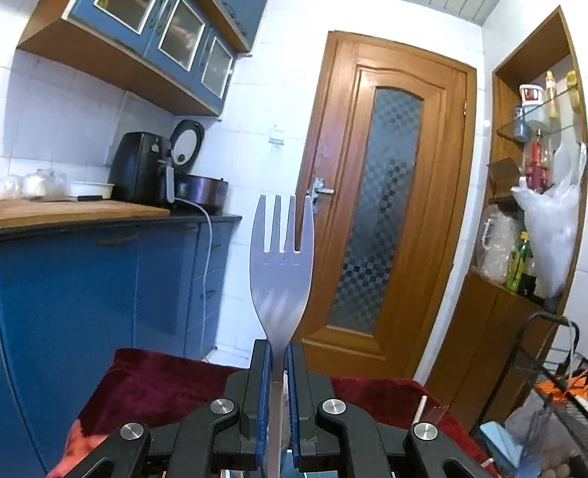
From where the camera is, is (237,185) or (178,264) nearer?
(178,264)

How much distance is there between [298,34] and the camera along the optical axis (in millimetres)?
1407

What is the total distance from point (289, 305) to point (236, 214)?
1.456 metres

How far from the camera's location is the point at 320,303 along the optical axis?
147.5 cm

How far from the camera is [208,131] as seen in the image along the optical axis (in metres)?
1.518

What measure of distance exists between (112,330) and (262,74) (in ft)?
4.733

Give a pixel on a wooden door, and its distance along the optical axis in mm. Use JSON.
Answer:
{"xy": [383, 199], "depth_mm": 1406}

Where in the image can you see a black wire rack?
(577,421)

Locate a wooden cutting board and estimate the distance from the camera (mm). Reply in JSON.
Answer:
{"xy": [60, 211], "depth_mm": 480}

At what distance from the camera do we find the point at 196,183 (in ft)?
4.218

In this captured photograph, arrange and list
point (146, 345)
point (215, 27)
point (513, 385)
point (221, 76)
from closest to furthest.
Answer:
point (513, 385), point (146, 345), point (215, 27), point (221, 76)

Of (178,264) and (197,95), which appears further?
(197,95)

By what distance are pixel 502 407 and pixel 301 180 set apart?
4.192 feet

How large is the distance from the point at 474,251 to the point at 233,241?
1.228 meters

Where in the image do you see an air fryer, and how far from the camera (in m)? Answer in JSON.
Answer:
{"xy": [143, 168], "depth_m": 0.975}

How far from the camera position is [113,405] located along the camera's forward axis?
11.23 inches

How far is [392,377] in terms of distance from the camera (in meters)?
1.442

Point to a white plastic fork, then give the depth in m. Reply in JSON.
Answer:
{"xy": [283, 256], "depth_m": 0.119}

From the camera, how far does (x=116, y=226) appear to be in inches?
25.71

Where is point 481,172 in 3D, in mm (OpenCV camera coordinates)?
(971, -369, 1280)

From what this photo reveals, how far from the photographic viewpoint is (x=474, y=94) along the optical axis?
1272 mm

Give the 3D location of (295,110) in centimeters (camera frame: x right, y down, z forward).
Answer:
(1.3, -67.9, 144.7)
